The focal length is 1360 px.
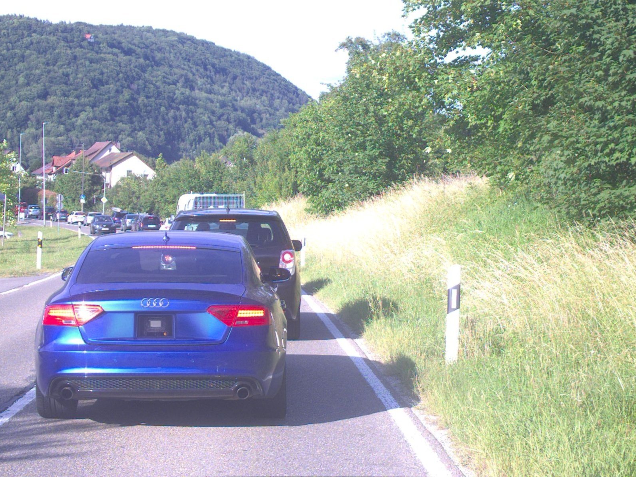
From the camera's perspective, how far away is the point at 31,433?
9.40 meters

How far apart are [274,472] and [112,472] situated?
96cm

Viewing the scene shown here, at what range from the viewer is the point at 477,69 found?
3079cm

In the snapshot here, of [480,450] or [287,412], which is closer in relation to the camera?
[480,450]

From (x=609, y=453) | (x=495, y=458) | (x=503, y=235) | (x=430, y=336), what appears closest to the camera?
(x=609, y=453)

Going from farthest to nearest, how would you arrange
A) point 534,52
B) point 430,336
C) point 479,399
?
1. point 534,52
2. point 430,336
3. point 479,399

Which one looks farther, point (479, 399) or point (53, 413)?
point (479, 399)

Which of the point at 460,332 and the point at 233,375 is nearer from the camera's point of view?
the point at 233,375

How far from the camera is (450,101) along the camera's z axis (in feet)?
97.6

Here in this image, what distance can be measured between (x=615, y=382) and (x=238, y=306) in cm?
275

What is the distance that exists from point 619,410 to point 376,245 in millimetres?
29640

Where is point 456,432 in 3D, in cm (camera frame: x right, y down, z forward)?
(98, 137, 969)

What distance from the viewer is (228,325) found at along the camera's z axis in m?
9.20

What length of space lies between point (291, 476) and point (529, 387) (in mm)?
3286

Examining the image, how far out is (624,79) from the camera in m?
20.5

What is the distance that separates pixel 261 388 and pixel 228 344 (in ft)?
1.30

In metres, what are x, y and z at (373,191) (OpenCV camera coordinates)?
(2.47, -2.09, 60.56)

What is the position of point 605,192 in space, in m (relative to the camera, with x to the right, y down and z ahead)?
(4.28, -0.67, 20.30)

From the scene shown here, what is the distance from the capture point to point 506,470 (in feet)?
25.3

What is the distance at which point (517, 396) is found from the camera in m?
10.5

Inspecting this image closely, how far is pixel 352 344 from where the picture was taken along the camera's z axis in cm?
1629

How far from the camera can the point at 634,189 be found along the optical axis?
21369mm

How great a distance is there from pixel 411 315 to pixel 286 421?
28.1ft
